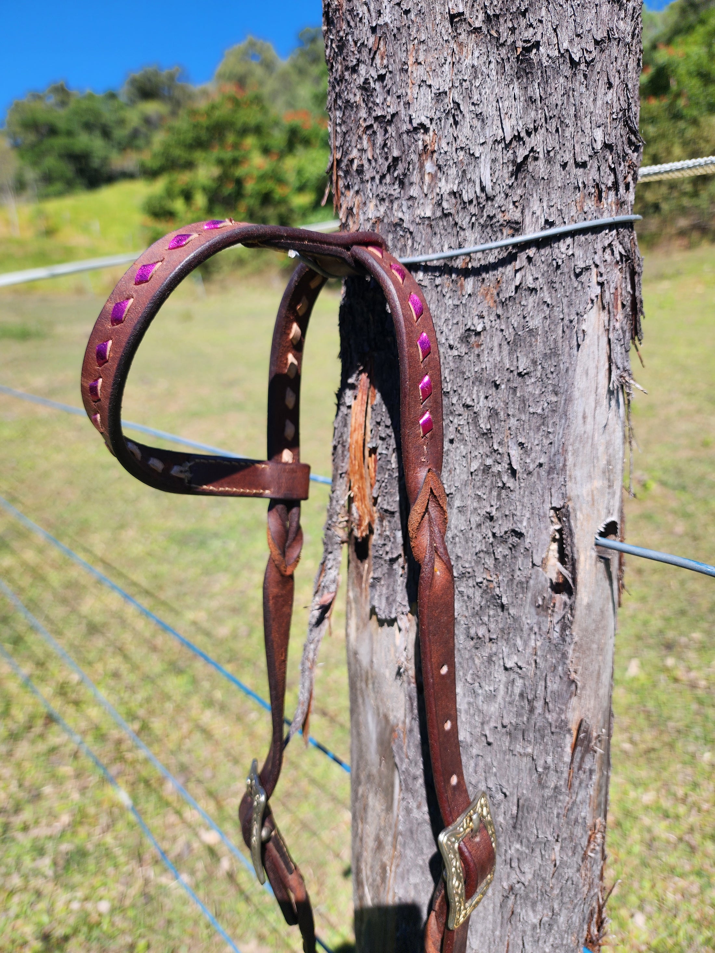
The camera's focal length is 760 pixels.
Say the depth of the galvanized wire strand at (523,238). Answer in a sentence.
=> I'd estimate 28.8 cm.
Judging from the image, how far is the braided leather knot at (432,514) from the galvanized wire strand at (523,238)? Tell me briefly.
=> roughly 11.2 cm
Hey, which is nearer the camera, the leather ear loop or the brass buckle at (455,861)? Answer in a sentence.
=> The nearer one is the leather ear loop.
Is it more than 53 cm from the camera to the braided leather knot at (432,514)? Return a boolean.
=> false
What's the straight distance from the brass buckle at (455,861) over to the leather ear loop at (134,328)? Answer in a sentence.
=> It comes to 24.4 cm.
